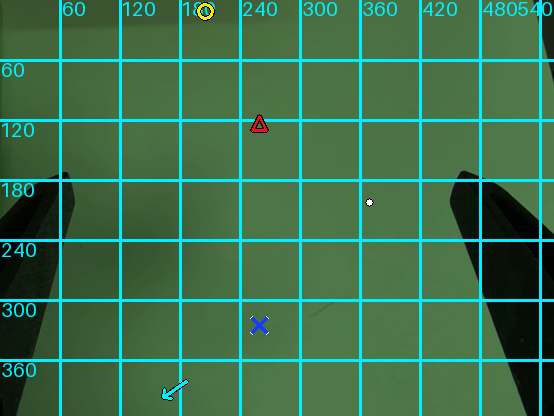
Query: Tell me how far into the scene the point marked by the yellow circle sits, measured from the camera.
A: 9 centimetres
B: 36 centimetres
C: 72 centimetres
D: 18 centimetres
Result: B
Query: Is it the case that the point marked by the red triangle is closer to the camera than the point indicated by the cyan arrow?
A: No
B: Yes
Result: A
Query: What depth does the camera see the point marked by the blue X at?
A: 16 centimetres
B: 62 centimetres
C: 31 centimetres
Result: C
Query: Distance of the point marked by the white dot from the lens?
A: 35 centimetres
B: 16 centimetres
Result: A
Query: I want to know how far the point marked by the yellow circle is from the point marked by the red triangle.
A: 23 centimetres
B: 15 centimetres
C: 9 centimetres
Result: C
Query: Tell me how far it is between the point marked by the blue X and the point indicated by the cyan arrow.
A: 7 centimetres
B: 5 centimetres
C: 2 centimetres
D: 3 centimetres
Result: A
